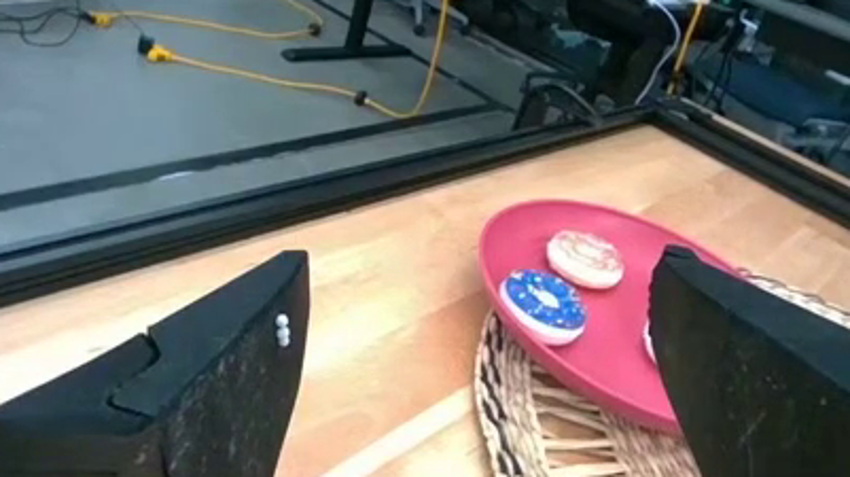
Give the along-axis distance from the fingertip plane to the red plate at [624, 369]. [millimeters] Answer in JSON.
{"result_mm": 215}
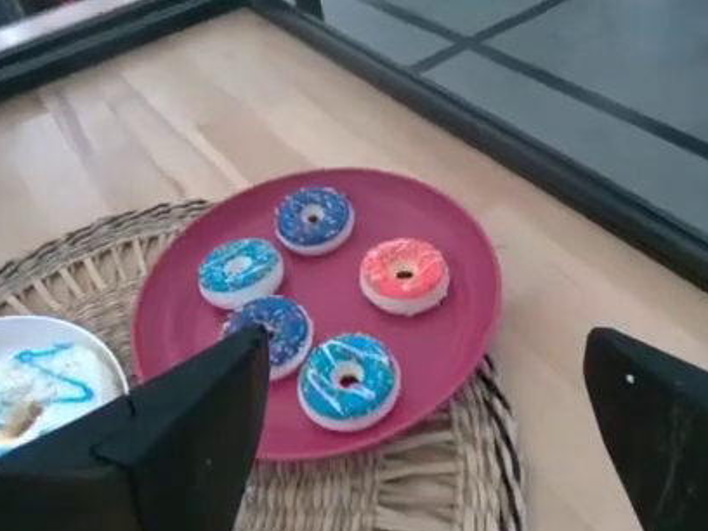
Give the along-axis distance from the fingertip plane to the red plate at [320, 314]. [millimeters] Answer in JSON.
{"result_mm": 195}
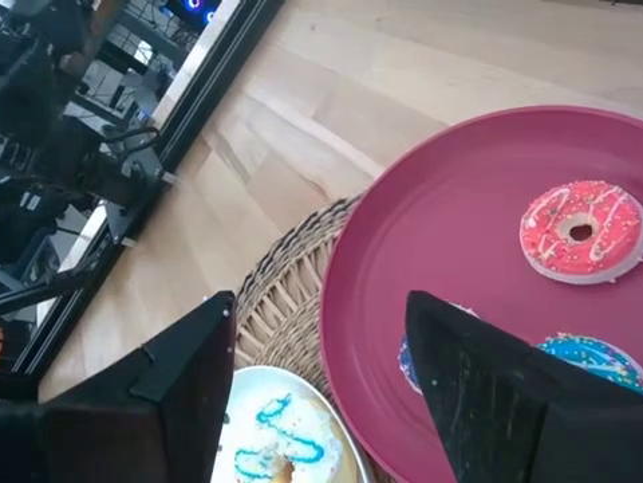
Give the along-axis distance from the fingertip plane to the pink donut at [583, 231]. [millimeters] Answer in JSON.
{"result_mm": 90}
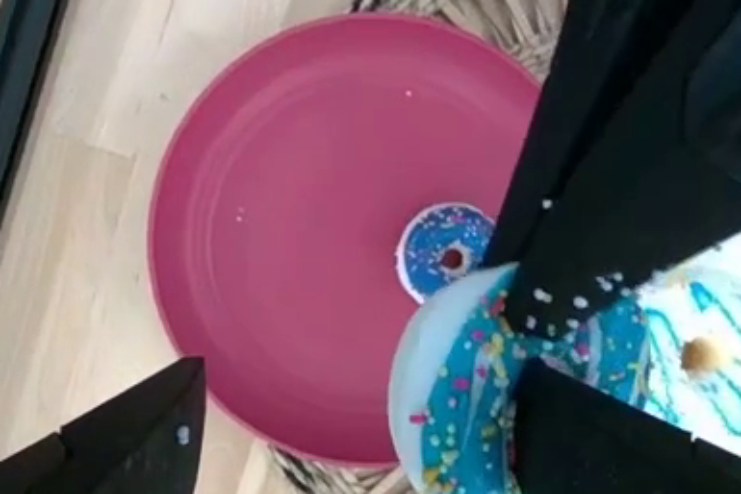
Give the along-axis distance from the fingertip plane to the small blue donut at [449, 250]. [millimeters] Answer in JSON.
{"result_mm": 167}
